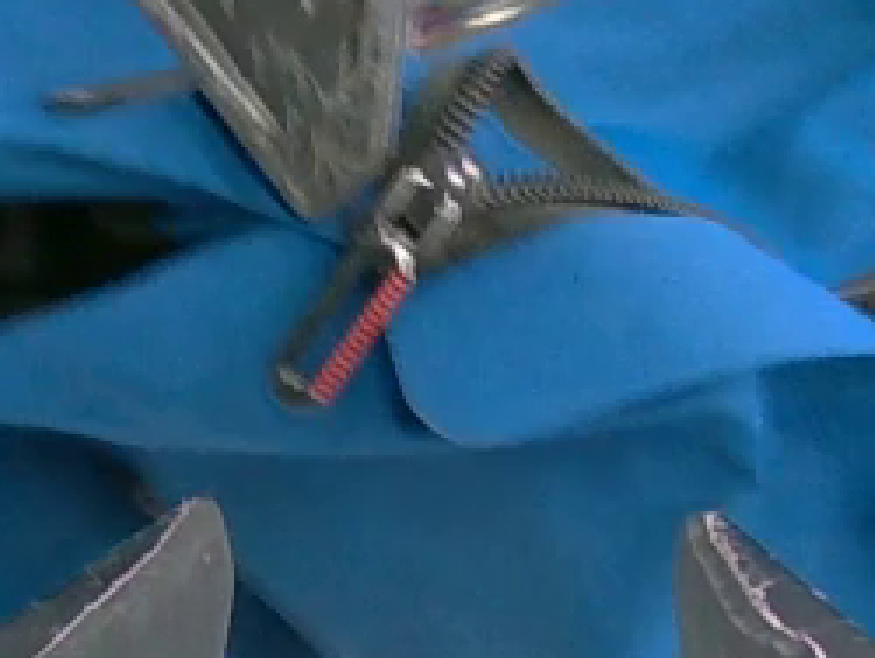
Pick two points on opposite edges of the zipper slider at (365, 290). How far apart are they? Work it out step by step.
Physical span ≈ 3.9 cm
Endpoints: (293, 399), (454, 158)
Span in the image = √((454 − 293)² + (399 − 158)²) = 290 px
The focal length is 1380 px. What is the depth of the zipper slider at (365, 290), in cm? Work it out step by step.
Depth = focal length × physical span / span in the image = 1380 × 3.9 / 290 = 18.6 cm
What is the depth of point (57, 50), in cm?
32.0
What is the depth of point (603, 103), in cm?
38.6
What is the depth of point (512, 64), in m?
0.190
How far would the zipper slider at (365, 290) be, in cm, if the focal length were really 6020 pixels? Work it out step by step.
Depth = focal length × physical span / span in the image = 6020 × 3.9 / 290 = 81.0 cm
